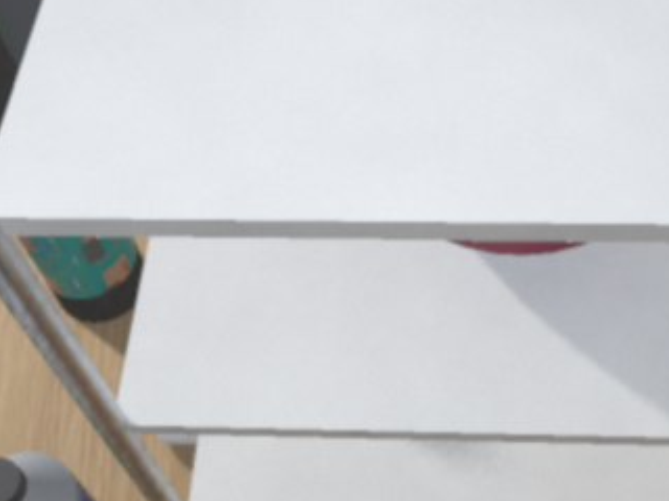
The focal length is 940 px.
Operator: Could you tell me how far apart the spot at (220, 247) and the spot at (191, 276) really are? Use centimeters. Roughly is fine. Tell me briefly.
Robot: Around 2 centimeters, point to point.
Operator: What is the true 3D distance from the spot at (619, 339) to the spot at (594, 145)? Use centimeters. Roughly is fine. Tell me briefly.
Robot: Approximately 15 centimeters.
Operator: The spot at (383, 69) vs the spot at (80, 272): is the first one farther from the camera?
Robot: No
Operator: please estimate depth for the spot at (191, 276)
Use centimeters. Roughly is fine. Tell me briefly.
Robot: 42 centimeters or so.
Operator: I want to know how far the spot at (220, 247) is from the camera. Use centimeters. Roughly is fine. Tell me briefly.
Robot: About 43 centimeters from the camera.
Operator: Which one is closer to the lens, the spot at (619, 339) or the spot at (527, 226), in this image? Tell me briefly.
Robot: Should be the spot at (527, 226).
